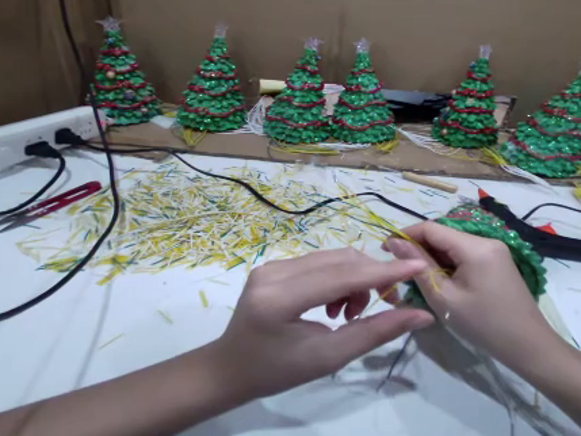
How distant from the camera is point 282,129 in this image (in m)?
0.588

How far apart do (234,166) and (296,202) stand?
0.396ft

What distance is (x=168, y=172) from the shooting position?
0.537 m

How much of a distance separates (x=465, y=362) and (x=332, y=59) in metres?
0.515

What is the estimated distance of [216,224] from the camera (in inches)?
17.46

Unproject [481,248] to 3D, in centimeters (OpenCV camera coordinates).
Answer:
(11.4, 2.4, 26.3)

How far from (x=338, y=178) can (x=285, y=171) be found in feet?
0.224

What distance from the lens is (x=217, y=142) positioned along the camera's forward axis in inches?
23.08

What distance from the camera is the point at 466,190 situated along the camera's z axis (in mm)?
506

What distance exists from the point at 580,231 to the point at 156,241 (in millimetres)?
430

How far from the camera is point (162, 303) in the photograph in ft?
1.249

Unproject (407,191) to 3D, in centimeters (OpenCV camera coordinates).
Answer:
(13.9, -3.9, 50.6)

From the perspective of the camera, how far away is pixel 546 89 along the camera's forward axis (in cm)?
57.0

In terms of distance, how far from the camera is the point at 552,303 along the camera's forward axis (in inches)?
14.44

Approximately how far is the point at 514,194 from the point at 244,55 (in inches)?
18.83

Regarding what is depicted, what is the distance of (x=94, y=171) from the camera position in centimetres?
53.4

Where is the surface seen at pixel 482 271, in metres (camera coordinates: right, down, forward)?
(0.112, 0.041, 0.261)

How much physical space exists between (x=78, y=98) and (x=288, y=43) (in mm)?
325
